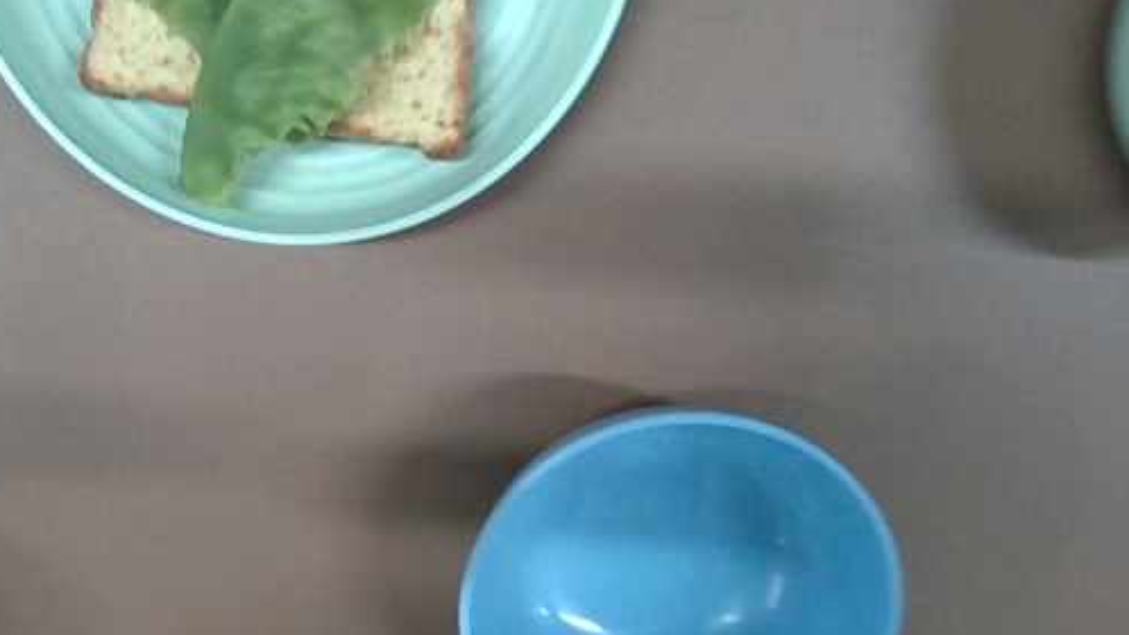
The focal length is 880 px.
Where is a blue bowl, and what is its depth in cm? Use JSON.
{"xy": [678, 547], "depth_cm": 31.7}
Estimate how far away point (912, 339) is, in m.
0.300
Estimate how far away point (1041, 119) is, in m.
0.278
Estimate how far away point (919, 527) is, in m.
0.320
